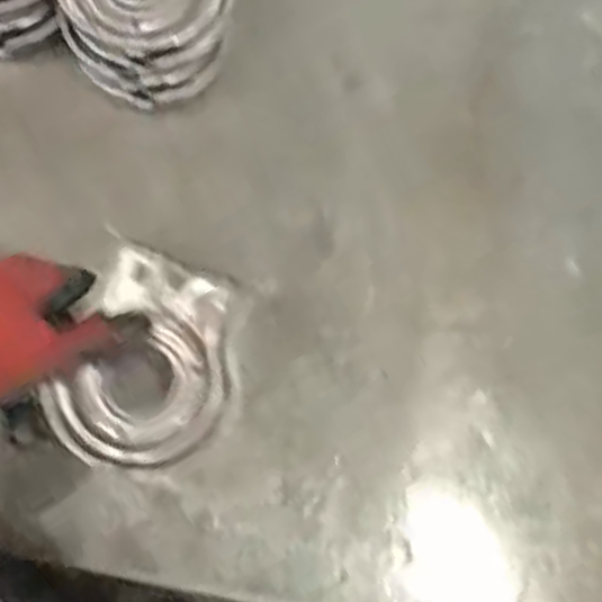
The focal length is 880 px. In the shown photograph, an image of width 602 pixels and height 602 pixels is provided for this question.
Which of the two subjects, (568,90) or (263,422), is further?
(568,90)

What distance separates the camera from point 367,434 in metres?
0.547

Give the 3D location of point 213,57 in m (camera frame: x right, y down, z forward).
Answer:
(-0.056, -0.153, 0.551)

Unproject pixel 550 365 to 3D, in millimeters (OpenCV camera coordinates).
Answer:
(155, 40, 559)

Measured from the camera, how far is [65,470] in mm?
529

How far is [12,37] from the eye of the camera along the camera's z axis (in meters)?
0.568

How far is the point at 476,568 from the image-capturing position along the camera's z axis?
1.735 feet

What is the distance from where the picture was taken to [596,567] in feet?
1.750

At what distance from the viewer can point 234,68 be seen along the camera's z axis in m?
0.591

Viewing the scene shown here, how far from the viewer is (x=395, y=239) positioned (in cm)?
57.4

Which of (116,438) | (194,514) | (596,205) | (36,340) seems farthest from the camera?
(596,205)

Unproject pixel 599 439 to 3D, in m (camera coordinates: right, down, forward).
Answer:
(0.183, 0.085, 0.553)

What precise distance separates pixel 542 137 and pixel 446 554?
27.7 centimetres

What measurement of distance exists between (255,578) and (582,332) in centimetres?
25.4

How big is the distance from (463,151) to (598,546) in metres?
0.260

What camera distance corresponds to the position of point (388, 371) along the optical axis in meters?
0.558

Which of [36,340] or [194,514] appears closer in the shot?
[36,340]

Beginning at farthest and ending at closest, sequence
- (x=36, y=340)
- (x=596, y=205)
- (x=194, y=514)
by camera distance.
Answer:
1. (x=596, y=205)
2. (x=194, y=514)
3. (x=36, y=340)

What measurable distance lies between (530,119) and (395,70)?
9.5 centimetres

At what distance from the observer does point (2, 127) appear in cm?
57.6

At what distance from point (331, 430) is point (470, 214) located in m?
0.167

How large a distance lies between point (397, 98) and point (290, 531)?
290 millimetres
